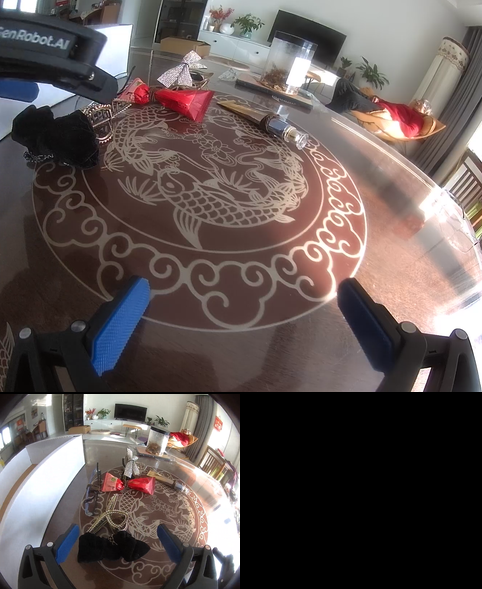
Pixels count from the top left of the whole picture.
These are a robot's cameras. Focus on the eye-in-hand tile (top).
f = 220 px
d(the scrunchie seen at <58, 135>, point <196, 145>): 0.13 metres
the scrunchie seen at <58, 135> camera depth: 0.13 metres
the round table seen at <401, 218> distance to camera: 0.24 metres
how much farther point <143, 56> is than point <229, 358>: 0.35 metres
